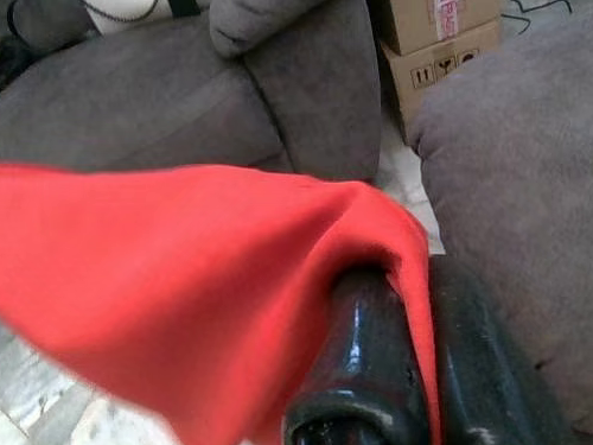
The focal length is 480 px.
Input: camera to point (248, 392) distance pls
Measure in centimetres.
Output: Roughly 11.2 centimetres.
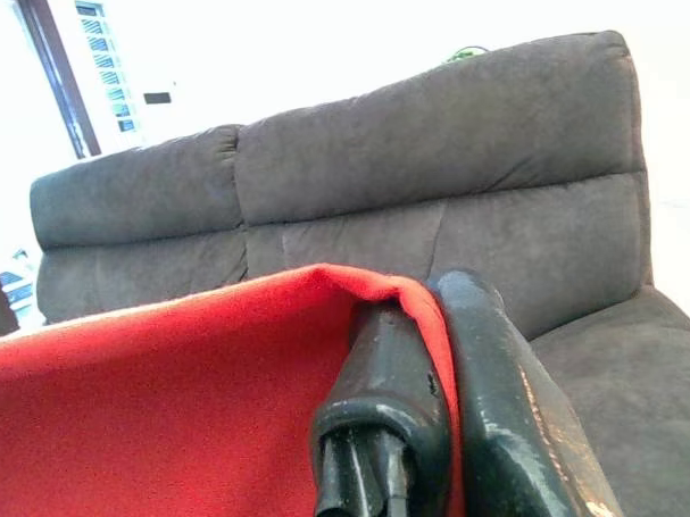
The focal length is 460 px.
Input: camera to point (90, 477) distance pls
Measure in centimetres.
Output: Roughly 11.4 centimetres.
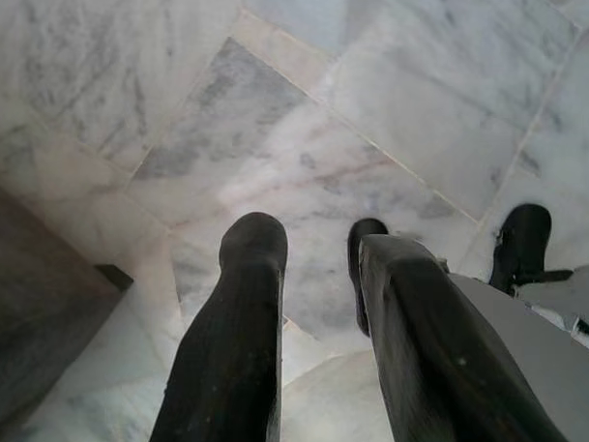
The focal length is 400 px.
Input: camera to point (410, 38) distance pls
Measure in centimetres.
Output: Roughly 59.4 centimetres.
